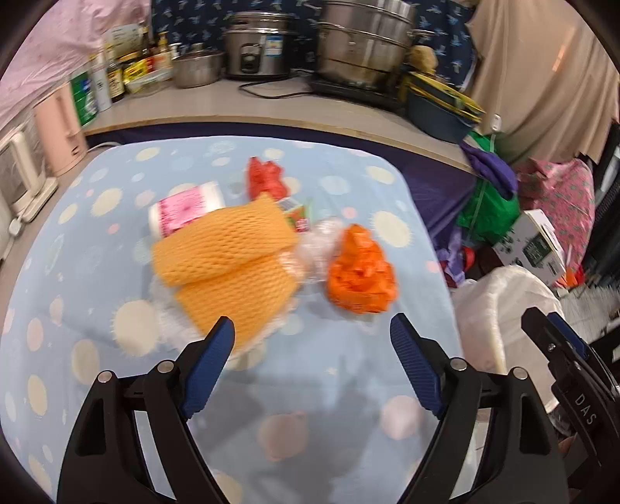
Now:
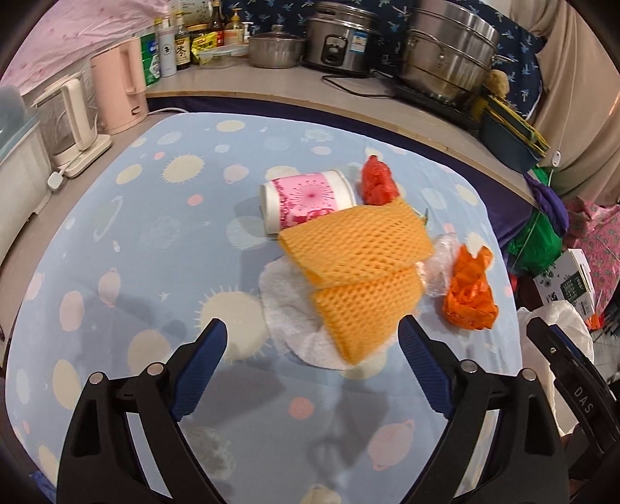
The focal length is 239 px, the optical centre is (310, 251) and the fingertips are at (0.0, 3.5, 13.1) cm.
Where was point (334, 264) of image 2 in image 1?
[173, 266]
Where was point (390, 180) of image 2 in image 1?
[274, 177]
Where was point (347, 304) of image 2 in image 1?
[201, 299]
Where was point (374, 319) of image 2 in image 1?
[231, 311]
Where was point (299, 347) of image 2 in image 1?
[181, 342]
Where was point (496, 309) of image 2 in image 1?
[388, 289]
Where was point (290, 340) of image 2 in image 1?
[176, 336]
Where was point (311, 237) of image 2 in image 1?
[170, 245]
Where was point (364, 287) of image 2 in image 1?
[215, 282]
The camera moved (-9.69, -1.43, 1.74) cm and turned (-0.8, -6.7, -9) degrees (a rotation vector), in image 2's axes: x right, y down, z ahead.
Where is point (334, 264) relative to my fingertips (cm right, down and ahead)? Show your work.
Match in image 1: (173, 266)
Lens distortion: too large to triangulate
Depth by eye: about 14.9 cm
Right of the camera = (x - centre x) * depth / focal length = (334 - 310) * 14.9 / 239 = 1.5 cm
Down from the camera = (y - centre y) * depth / focal length = (264 - 251) * 14.9 / 239 = 0.8 cm
From the fingertips = (right, down, depth) - fingertips = (1.5, 0.8, 14.9) - (0.0, 3.5, 13.1) = (1.5, -2.7, 1.8) cm
If I closed now, would that point be between the fingertips? no
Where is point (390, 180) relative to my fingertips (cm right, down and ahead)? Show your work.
Match in image 1: (274, 177)
Lens distortion: too large to triangulate
Depth by eye: about 27.1 cm
Right of the camera: about 9.7 cm
Down from the camera: about -8.7 cm
From the fingertips = (right, down, depth) - fingertips = (9.7, -8.7, 27.1) - (0.0, 3.5, 13.1) = (9.7, -12.2, 14.0) cm
If I closed now, would that point be between the fingertips? no
